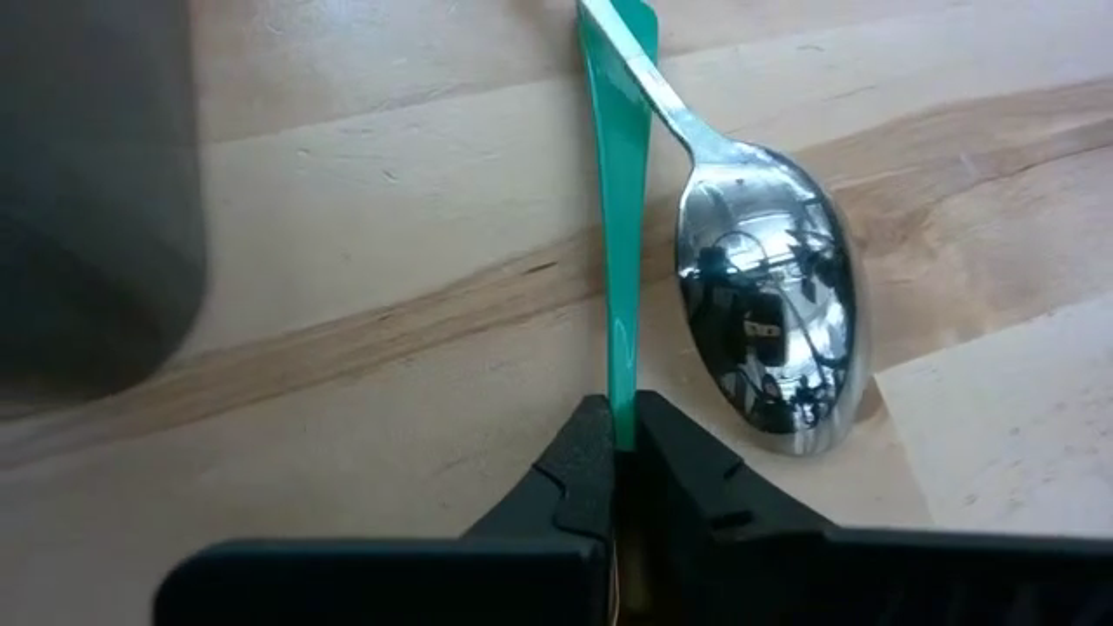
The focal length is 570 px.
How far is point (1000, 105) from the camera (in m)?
0.153
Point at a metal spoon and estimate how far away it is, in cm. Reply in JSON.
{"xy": [767, 266], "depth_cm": 10.7}
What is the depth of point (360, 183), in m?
0.120
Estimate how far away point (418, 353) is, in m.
0.113
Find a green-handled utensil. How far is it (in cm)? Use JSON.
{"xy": [619, 110], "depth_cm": 12.3}
